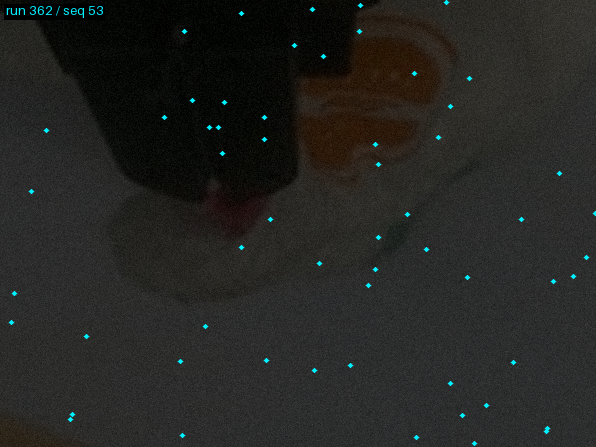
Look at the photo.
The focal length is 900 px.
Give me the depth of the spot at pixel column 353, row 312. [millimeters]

227 mm

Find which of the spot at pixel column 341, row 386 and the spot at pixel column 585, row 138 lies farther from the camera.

The spot at pixel column 341, row 386

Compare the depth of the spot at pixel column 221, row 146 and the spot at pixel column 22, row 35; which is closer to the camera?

The spot at pixel column 221, row 146

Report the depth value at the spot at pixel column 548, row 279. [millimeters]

222 mm

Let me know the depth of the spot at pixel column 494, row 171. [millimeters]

204 mm

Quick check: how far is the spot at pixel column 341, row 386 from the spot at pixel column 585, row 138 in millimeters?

92 mm

